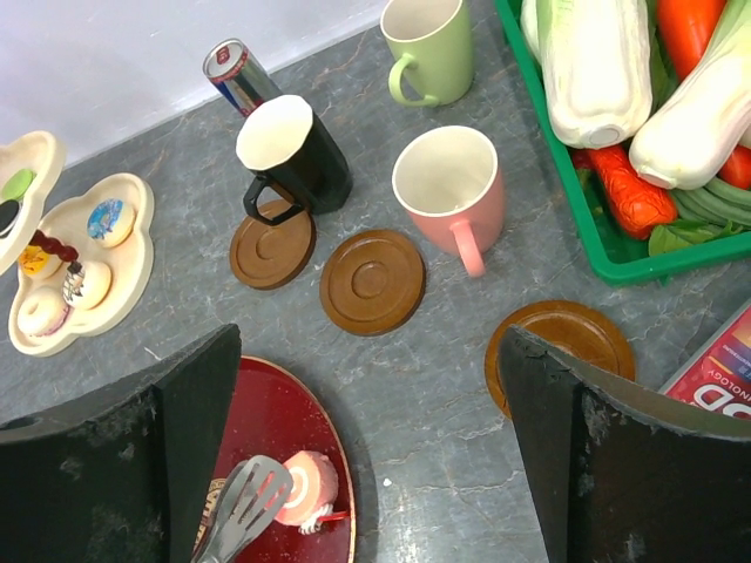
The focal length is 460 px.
- To place the black mug at [285, 146] at the red tray at [277, 419], would a person move it down or up in the picture?
- Down
- Relative to the brown coaster at [373, 275], is the red box at [712, 381] farther from or closer to the camera?
- Closer
- Please say which way the red box at [712, 381] must be moved horizontally for it to be centred in this photo.
- Left
